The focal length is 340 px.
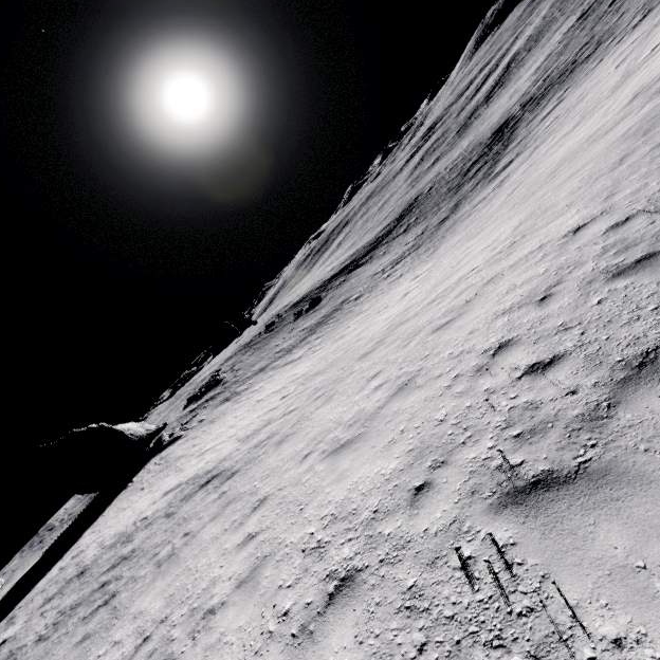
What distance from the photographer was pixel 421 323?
419 inches

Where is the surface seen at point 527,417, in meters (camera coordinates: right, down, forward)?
(2.37, 1.05, 4.07)

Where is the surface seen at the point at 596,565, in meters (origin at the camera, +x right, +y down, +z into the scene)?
(1.93, 1.71, 2.47)

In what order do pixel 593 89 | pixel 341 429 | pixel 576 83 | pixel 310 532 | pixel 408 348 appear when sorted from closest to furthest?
pixel 310 532 → pixel 341 429 → pixel 408 348 → pixel 593 89 → pixel 576 83

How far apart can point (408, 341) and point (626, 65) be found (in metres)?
24.4

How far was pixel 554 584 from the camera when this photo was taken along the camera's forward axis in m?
2.45

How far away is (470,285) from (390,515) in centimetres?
785

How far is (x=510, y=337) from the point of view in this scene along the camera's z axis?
578cm

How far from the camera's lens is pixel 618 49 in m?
23.8

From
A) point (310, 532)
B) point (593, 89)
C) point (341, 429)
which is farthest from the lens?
point (593, 89)

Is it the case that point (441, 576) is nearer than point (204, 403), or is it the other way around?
point (441, 576)

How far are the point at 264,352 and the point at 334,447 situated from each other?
99.4 ft

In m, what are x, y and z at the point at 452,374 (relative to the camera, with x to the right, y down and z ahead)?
(2.19, 0.81, 6.09)

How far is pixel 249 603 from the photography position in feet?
15.5

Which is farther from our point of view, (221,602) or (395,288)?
(395,288)

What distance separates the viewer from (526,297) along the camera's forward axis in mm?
6601

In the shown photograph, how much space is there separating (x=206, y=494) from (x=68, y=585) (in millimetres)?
8161

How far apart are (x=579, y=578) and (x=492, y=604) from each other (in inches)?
26.7

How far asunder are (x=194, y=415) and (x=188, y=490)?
691 inches

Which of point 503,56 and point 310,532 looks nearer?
point 310,532

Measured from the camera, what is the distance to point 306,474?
699 cm

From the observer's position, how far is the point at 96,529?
18757mm

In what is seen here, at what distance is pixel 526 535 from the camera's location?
116 inches
